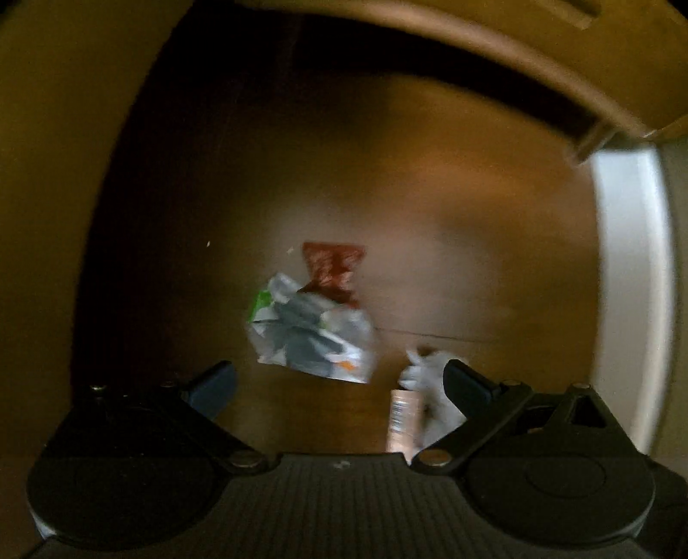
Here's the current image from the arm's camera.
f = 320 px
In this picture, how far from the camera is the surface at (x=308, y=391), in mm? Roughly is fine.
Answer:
271mm.
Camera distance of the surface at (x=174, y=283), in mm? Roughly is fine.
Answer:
270mm.
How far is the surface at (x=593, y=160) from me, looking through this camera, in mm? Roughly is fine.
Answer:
339mm.
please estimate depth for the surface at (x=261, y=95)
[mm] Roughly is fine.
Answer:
298mm.
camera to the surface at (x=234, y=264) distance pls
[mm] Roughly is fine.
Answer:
277mm.
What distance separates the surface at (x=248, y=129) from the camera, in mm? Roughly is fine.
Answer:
293mm.
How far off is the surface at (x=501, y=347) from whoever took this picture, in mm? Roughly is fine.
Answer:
291mm.
